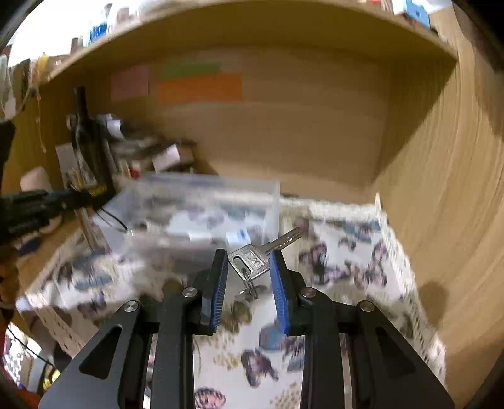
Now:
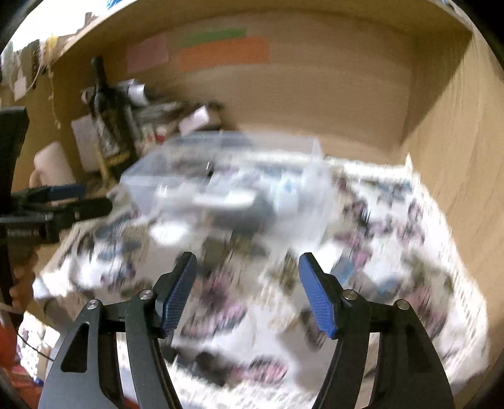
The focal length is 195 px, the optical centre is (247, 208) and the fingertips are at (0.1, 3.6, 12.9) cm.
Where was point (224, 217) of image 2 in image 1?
[184, 260]
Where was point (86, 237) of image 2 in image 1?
[65, 266]
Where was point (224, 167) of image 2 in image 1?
[191, 207]
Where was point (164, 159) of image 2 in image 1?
[138, 195]
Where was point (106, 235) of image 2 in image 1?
[83, 267]
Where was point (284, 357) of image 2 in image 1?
[226, 388]
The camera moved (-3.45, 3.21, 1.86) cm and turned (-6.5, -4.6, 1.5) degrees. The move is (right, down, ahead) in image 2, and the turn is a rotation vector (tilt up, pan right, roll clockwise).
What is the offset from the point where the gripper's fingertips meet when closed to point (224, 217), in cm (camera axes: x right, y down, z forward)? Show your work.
Match in image 1: (184, 260)
Lens distortion: too large to triangulate
Depth by eye ≈ 23.2 cm
Right of the camera = (x − centre x) × depth ÷ focal length = (224 − 247) × 23.2 ÷ 195 = -2.7 cm
Down from the camera = (y − centre y) × depth ÷ focal length = (217 − 208) × 23.2 ÷ 195 = 1.1 cm
From the fingertips = (right, down, depth) − fingertips = (-2.7, 1.1, 23.2) − (0.1, 3.6, 12.9) = (-2.8, -2.5, 10.3) cm
Is that point where the fingertips would close? no
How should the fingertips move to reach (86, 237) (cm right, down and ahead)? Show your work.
Match in image 1: (65, 266)
Lens distortion: too large to triangulate
Depth by eye ≈ 21.1 cm
Right of the camera ≈ -23.6 cm
Down from the camera ≈ 4.2 cm
From the fingertips = (right, down, depth) − fingertips = (-23.6, 4.2, 21.1) − (0.1, 3.6, 12.9) = (-23.7, 0.6, 8.2) cm
Is that point where the fingertips would close? no
